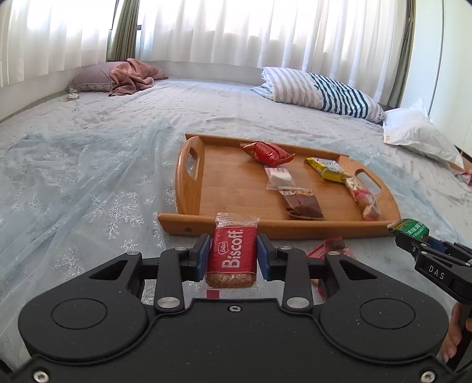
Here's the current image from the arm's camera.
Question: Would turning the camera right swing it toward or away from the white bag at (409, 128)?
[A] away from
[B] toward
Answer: [B] toward

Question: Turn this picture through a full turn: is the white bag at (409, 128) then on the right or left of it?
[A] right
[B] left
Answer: [A] right

